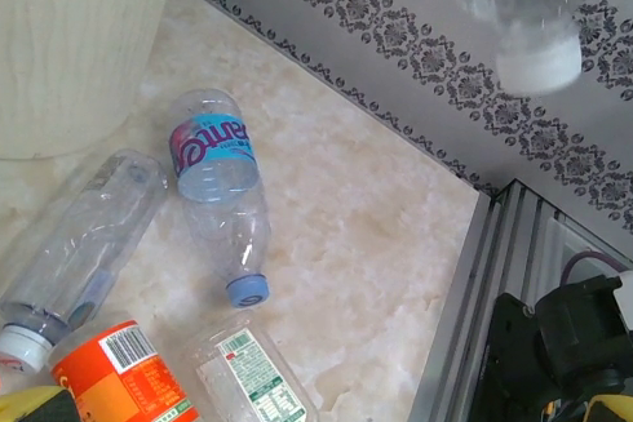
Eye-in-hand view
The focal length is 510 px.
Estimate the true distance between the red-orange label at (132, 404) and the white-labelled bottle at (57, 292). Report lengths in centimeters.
9.2 cm
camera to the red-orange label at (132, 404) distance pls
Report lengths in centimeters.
29.5 cm
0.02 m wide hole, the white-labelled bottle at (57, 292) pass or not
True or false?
False
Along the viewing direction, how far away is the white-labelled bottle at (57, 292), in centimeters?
32.6 cm
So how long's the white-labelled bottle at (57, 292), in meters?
0.183 m
